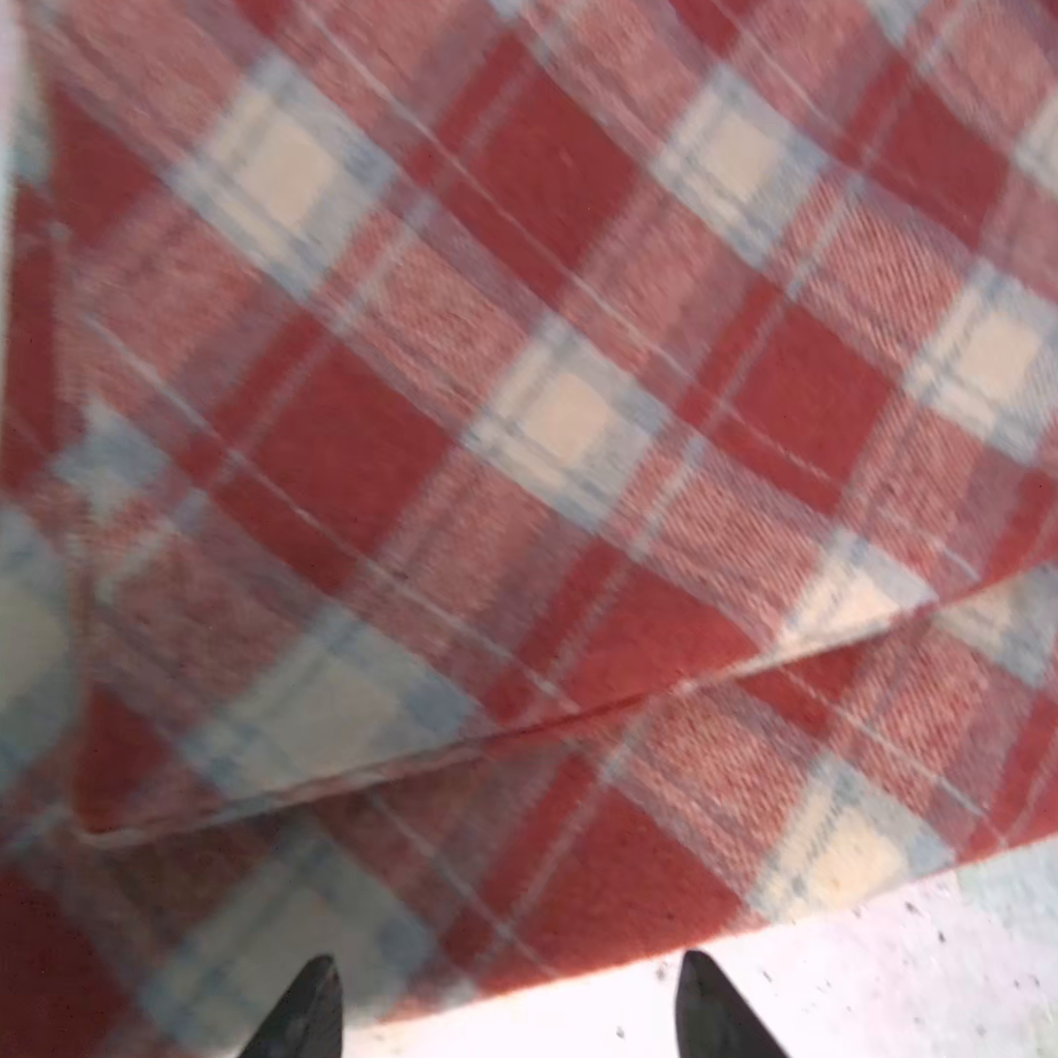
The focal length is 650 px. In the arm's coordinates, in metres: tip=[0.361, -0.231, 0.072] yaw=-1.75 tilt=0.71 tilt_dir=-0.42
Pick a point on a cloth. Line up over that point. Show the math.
Cloth: pixel (699, 473)
Where the gripper would land: (449, 904)
Offset right in the picture ≈ 0.059 m
Offset up in the picture ≈ 0.094 m
Picture right, in the arm's axes = (cos(yaw), sin(yaw)) = (cos(-1.75), sin(-1.75)) = (-0.178, -0.984)
Picture up, in the arm's axes = (-sin(yaw), cos(yaw)) = (0.984, -0.178)
Move = offset right × picture right + offset up × picture up = 0.059 × (-0.178, -0.984) + 0.094 × (0.984, -0.178) = (0.082, -0.075) m
Target = tip + move = (0.361, -0.231) + (0.082, -0.075) = (0.443, -0.306) m
Length of the move = √(0.082² + (-0.075)²) = 0.111 m
Already lined up (within 0.02 m)? 0.111 ≥ 0.02, so no
